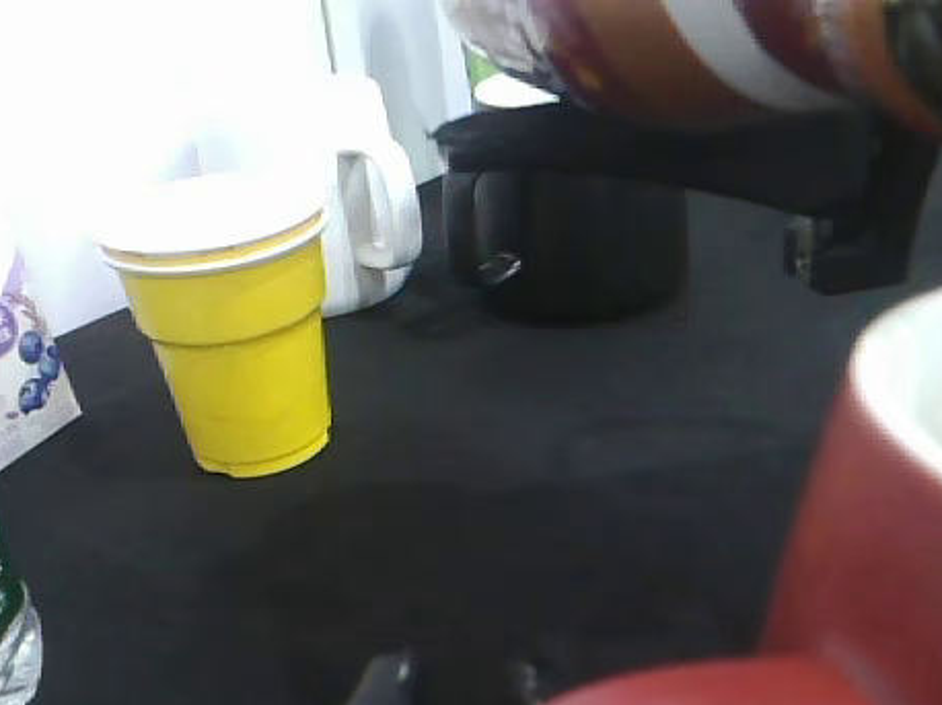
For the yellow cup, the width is 2.3 inches.
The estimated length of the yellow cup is 4.1 inches.
